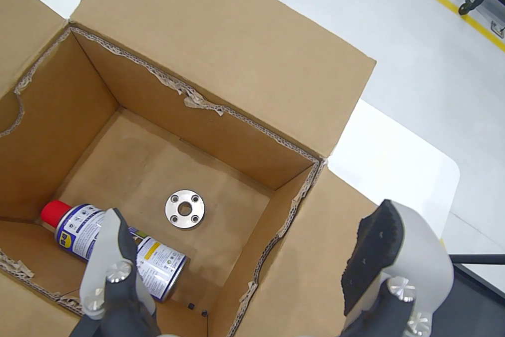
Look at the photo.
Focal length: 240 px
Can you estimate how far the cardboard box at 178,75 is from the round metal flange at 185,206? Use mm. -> 187 mm.
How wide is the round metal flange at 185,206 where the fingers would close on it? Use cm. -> 5.7 cm.
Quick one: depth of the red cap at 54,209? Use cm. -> 30.2 cm.
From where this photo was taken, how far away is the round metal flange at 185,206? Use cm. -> 36.6 cm.
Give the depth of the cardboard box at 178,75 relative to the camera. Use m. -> 0.239 m.
